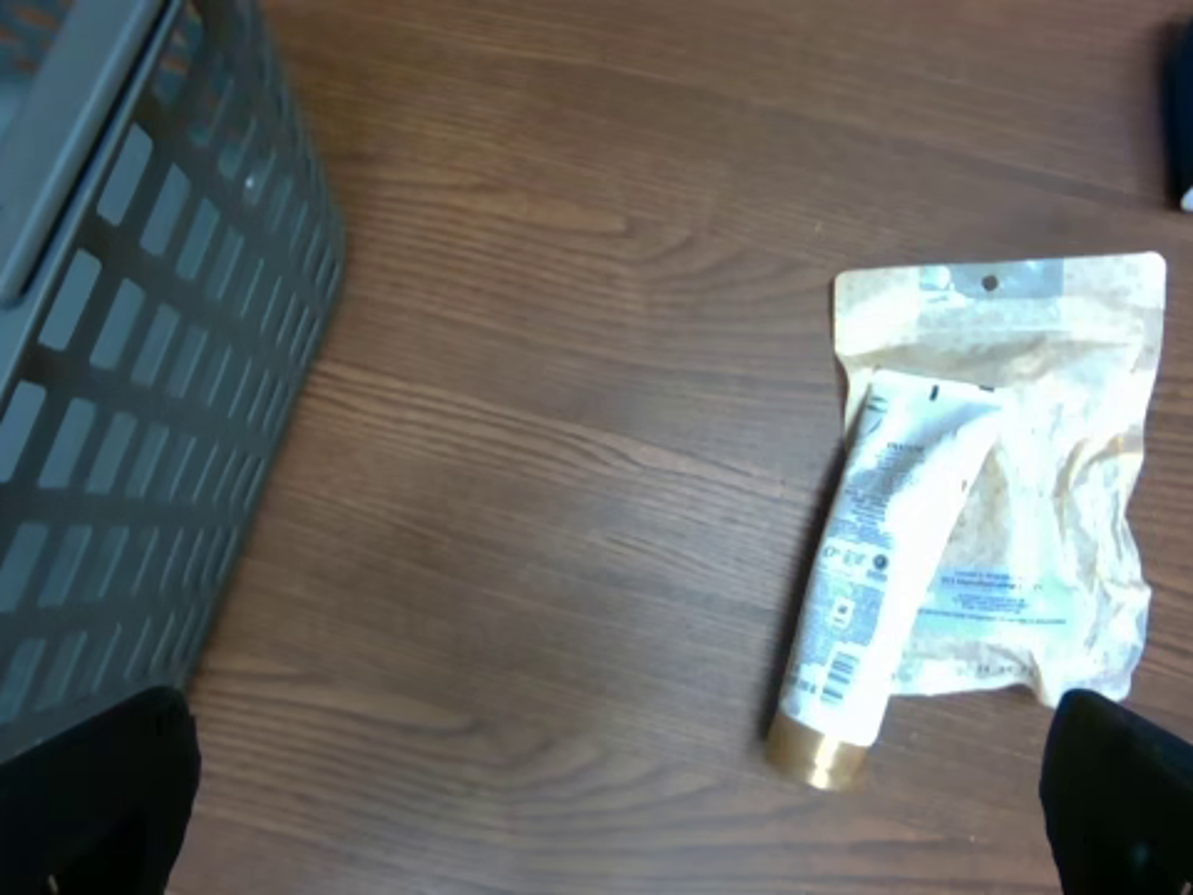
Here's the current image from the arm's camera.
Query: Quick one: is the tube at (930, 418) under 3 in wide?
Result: Yes
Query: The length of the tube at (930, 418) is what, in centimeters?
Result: 21.7 cm
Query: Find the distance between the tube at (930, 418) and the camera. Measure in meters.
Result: 0.417 m
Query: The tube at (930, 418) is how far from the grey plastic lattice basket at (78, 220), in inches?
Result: 14.6 in
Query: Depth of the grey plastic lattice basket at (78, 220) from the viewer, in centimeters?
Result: 18.9 cm
